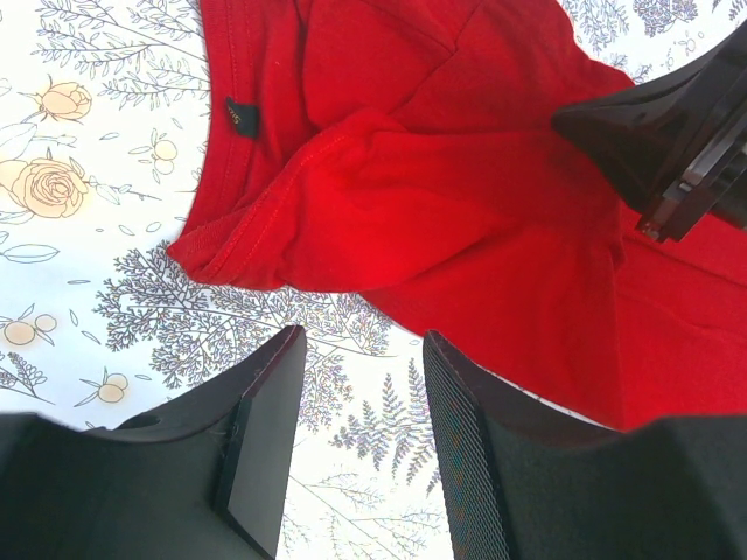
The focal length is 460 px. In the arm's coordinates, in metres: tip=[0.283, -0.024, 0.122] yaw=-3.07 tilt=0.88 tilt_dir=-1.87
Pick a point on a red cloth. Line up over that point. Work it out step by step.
Red cloth: pixel (409, 180)
Where the gripper would land: (283, 303)
Offset right in the image ≈ 0.065 m
Offset up in the image ≈ 0.067 m
Image right, in the arm's axes = (cos(yaw), sin(yaw)) = (cos(-3.07), sin(-3.07)) = (-0.997, -0.072)
Image up, in the arm's axes = (-sin(yaw), cos(yaw)) = (0.072, -0.997)
Move = offset right · image right + offset up · image up = 0.065 · (-0.997, -0.072) + 0.067 · (0.072, -0.997) = (-0.060, -0.071) m
New position = tip + move = (0.283, -0.024) + (-0.060, -0.071) = (0.223, -0.095) m
Distance to move = √((-0.060)² + (-0.071)²) = 0.093 m
Lined up to begin with (within 0.02 m)? 0.093 ≥ 0.02, so no
